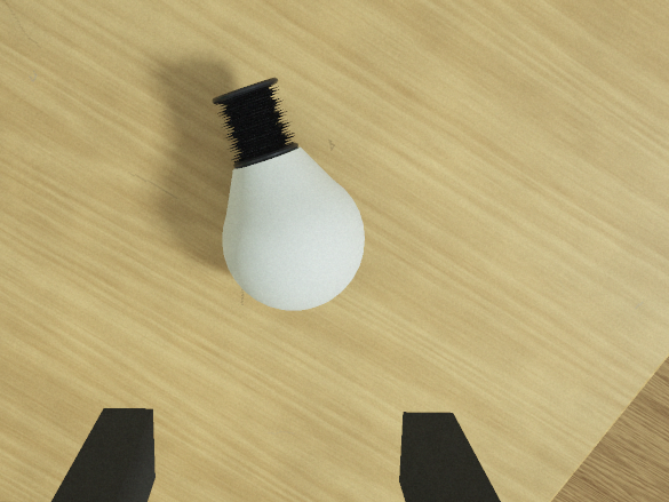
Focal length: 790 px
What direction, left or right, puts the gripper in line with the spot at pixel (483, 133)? Right
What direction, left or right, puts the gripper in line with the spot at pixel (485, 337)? Right
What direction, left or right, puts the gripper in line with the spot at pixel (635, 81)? Right
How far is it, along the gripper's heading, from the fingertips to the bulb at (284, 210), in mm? 116 millimetres
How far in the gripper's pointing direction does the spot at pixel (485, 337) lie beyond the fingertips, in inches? 6.4 inches
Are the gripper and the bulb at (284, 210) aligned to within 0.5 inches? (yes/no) No
